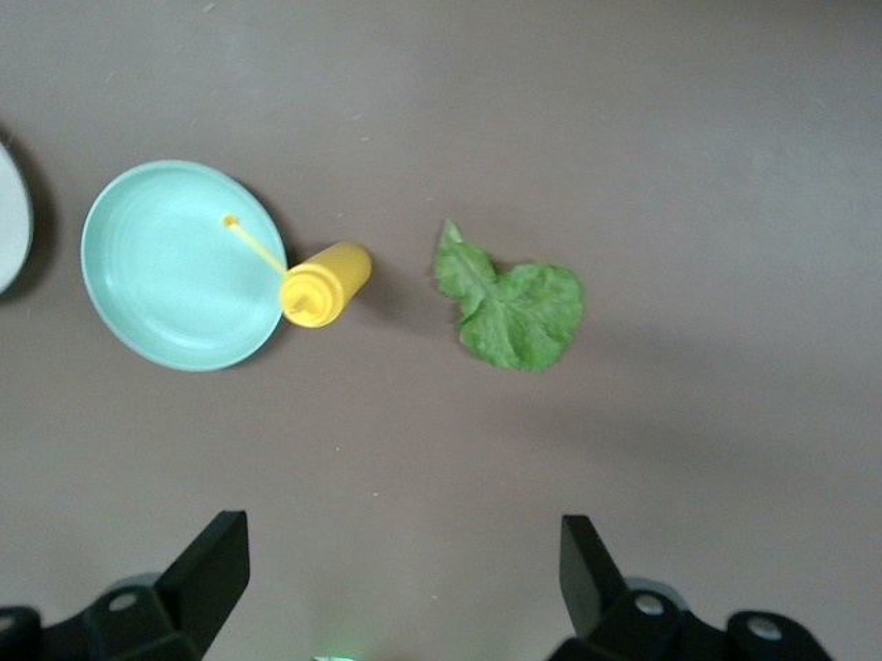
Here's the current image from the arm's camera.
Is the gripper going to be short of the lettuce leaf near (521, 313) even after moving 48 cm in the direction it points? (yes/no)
No.
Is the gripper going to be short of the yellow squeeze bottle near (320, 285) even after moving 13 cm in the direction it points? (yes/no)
Yes.
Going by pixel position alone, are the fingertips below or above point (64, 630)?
Above.
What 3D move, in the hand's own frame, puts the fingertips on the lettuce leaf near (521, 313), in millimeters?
Right: 89 mm / up: 37 mm / forward: 359 mm.
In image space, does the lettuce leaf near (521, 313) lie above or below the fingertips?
Above.
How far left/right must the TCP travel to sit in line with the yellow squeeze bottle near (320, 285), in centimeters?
Left: 7.4 cm.
